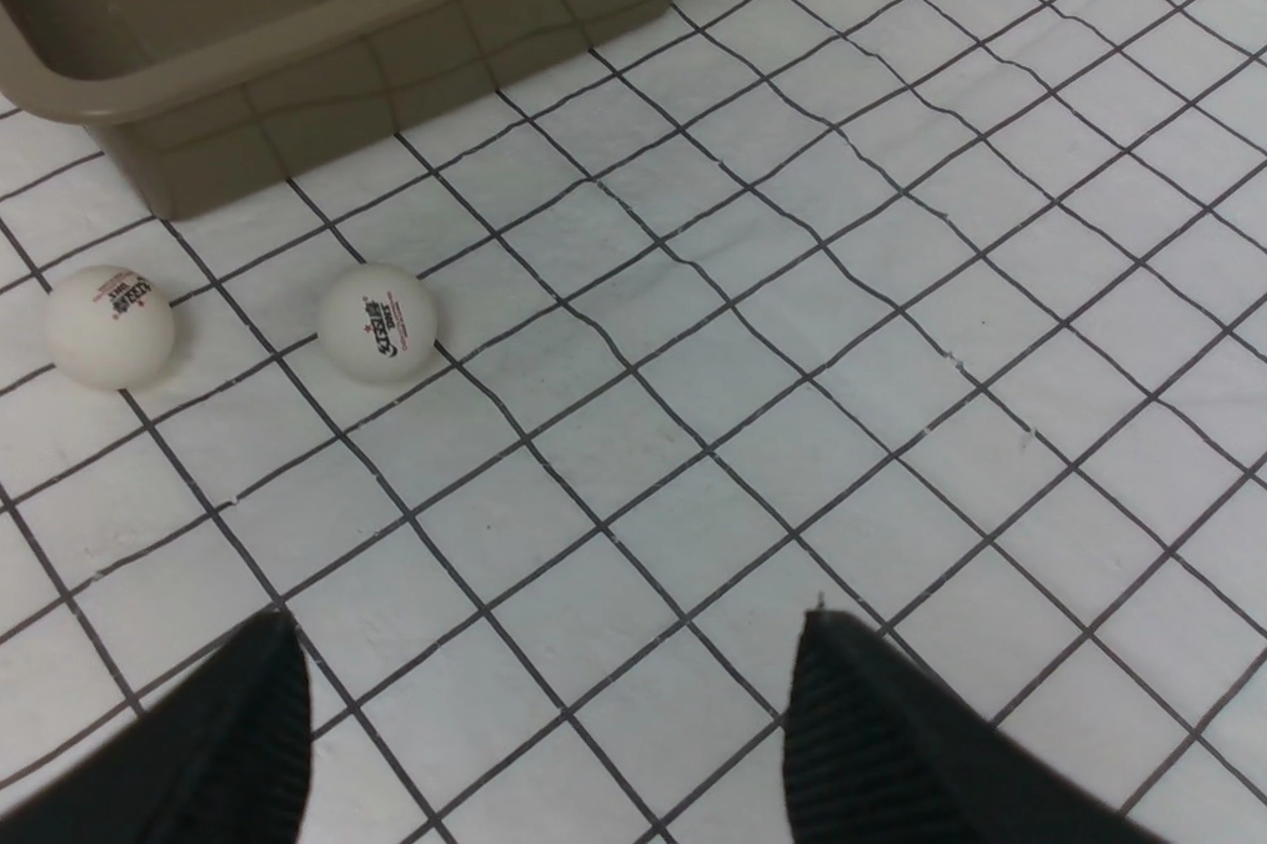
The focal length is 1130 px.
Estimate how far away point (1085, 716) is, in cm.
34.3
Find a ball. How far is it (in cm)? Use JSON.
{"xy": [108, 315], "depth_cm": 35.2}
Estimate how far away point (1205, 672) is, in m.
0.354
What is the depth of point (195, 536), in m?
0.353
